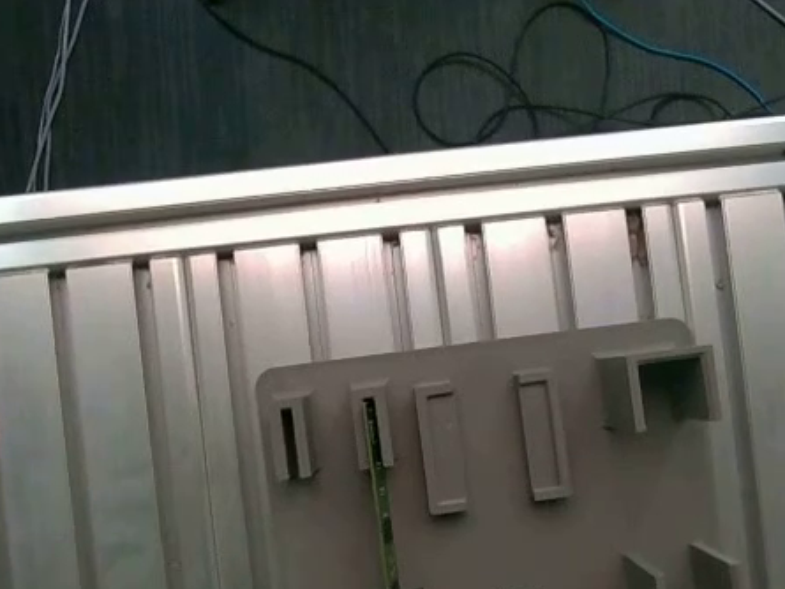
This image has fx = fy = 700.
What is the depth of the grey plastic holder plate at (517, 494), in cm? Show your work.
Actual size ≈ 20.5 cm
Opposite edges: (282, 580), (714, 526)
Size in pixels = √((714 - 282)² + (580 - 526)²) = 435 px
Distance from the camera = focal length · actual size / size in pixels = 700 · 20.5 / 435 = 33.0 cm
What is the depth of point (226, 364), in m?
0.332
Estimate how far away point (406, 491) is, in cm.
32.4
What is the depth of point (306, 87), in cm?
117.2
